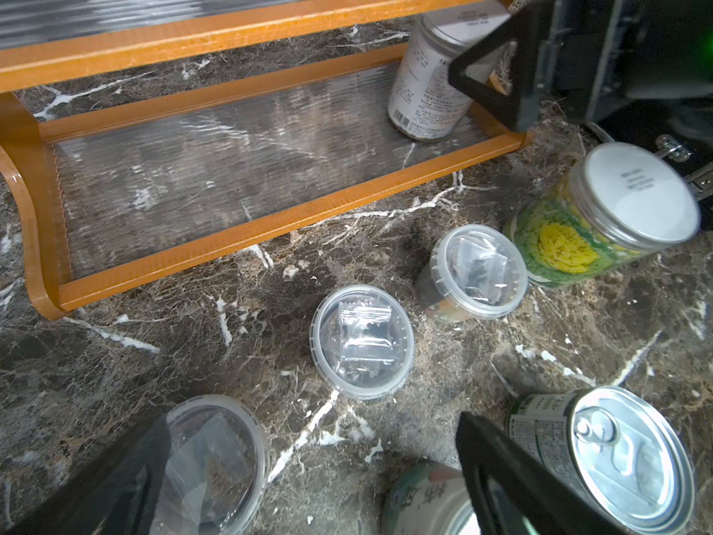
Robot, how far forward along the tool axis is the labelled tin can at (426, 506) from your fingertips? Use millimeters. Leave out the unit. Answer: 30
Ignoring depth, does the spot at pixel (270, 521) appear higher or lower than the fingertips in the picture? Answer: lower
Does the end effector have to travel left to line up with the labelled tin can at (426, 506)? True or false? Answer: false
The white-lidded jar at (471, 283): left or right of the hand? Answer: right
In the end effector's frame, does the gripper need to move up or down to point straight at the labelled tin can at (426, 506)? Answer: down
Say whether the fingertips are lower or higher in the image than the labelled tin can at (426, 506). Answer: higher
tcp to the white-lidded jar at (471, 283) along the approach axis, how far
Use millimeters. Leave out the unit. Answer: 131
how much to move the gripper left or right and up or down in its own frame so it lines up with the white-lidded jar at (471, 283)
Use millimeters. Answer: 118 to the right, then 28 down
